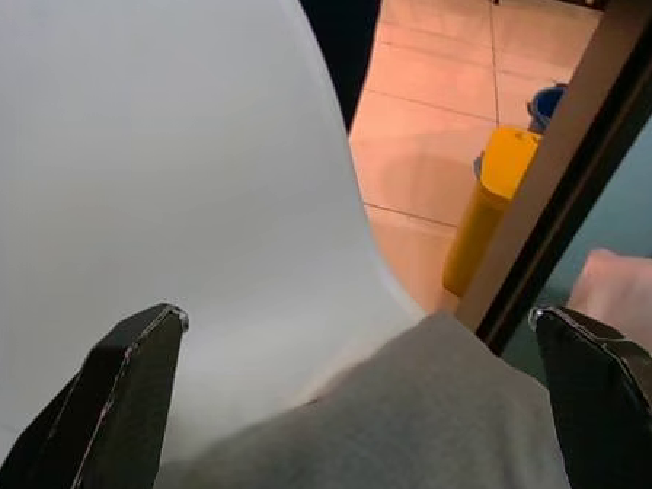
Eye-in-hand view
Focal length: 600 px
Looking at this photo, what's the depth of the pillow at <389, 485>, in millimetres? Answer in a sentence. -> The distance from the camera to the pillow at <389, 485> is 361 mm.
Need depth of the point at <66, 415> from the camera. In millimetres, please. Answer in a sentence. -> The point at <66, 415> appears at a camera distance of 76 mm.
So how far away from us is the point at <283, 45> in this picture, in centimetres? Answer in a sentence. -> Measured from the camera, the point at <283, 45> is 48.4 cm away.
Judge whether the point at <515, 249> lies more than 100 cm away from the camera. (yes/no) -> no
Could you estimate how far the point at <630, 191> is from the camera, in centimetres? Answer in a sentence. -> The point at <630, 191> is at a depth of 67.2 cm.
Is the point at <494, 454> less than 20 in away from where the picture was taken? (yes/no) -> yes
